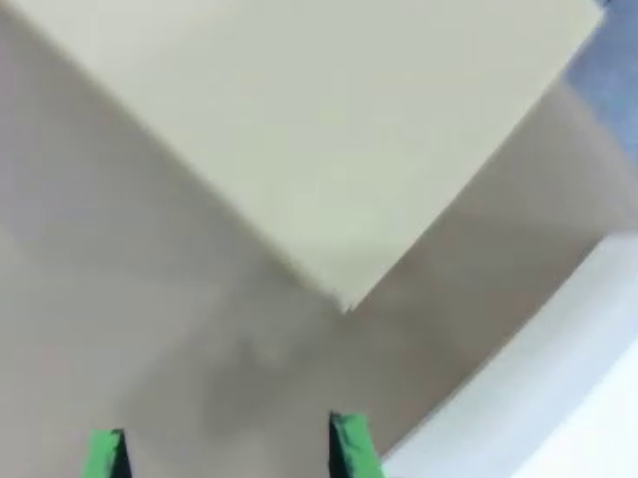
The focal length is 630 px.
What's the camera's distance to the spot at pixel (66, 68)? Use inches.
About 15.0 inches

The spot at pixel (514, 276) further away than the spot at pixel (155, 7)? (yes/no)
Yes

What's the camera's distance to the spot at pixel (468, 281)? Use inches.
About 14.9 inches

